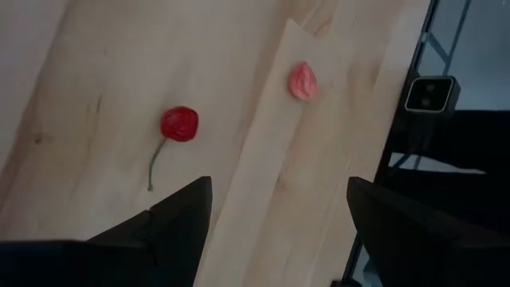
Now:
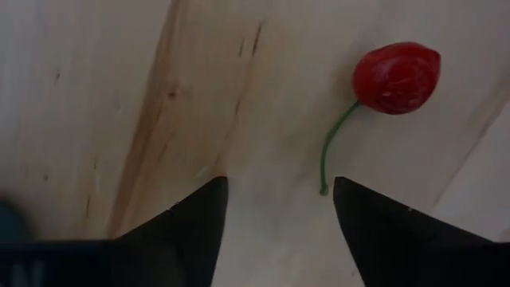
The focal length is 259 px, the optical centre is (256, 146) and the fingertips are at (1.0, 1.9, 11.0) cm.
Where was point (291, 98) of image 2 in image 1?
[125, 137]
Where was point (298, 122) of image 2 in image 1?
[131, 150]
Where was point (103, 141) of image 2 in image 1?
out of view
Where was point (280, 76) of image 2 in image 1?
[117, 124]
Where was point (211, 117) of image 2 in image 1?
[69, 152]
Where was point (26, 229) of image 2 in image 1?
out of view
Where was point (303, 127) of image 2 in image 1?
[135, 153]
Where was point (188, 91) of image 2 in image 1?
[51, 136]
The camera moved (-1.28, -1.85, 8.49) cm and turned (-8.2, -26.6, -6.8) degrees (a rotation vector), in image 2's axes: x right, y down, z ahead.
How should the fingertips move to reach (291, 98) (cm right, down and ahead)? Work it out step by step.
Match in image 1: (125, 137)
Lens distortion: small, but the shift is too small to rely on once the turn is undone
Depth by eye ≈ 9.8 cm
Right of the camera = (x − centre x) × depth ÷ focal length = (291 − 256) × 9.8 ÷ 259 = 1.3 cm
Down from the camera = (y − centre y) × depth ÷ focal length = (98 − 146) × 9.8 ÷ 259 = -1.8 cm
Offset = (right, down, depth) − fingertips = (1.3, -1.8, 9.8) − (1.0, 1.9, 11.0) = (0.3, -3.7, -1.2) cm
Between the fingers? no
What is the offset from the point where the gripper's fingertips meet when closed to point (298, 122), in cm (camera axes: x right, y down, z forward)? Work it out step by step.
Match in image 1: (131, 150)
Lens distortion: small
With the camera's turn undone = (131, 150) rotated by (8.2, 26.6, 6.8) degrees = (262, 107)
Parallax in x = 262 − 298 = -36 px
Pixels from centre = 262 − 256 = 6 px
Depth = (focal length × move right − pixels from centre × move ahead) ÷ parallax = (259 × (-1.28) − 6 × 8.49) ÷ (-36) = (-331.52 − 50.94) ÷ (-36) = -382.46 ÷ (-36) = 10.6 cm
Right of the camera = (x − centre x) × depth ÷ focal length = (298 − 256) × 10.6 ÷ 259 = 1.7 cm
Down from the camera = (y − centre y) × depth ÷ focal length = (122 − 146) × 10.6 ÷ 259 = -1.0 cm
Offset = (right, down, depth) − fingertips = (1.7, -1.0, 10.6) − (1.0, 1.9, 11.0) = (0.7, -2.9, -0.4) cm
Between the fingers? no
